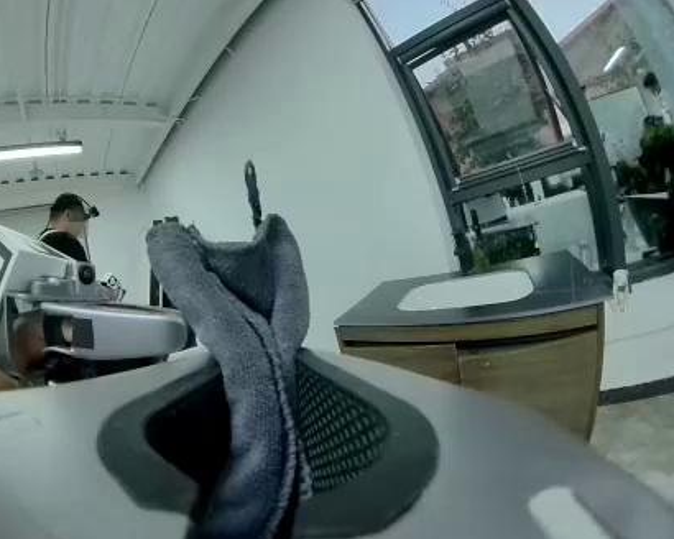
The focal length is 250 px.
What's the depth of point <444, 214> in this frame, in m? It's 1.233 m away.
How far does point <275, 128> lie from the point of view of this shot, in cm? It's about 147.5 cm away.
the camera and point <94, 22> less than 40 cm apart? no
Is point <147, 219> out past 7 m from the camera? no
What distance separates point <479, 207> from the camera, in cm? Roughly 137.3 cm from the viewpoint.
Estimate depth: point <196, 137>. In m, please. I'd say 2.018 m.
